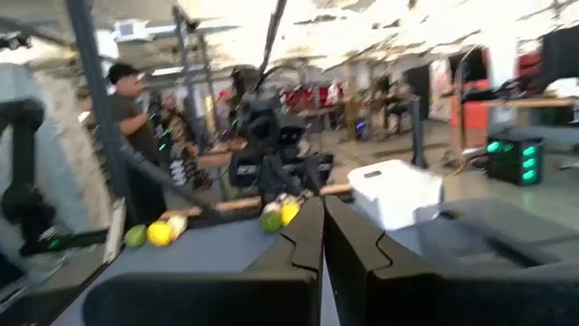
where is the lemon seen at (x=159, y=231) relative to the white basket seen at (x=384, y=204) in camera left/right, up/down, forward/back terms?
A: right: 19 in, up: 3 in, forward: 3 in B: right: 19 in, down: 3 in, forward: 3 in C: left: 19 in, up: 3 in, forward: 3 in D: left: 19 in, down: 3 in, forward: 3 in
D: left: 19 in, down: 3 in, forward: 3 in
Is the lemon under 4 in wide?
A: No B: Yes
B: Yes
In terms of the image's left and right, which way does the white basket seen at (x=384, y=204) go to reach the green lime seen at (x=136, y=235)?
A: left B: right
A: left
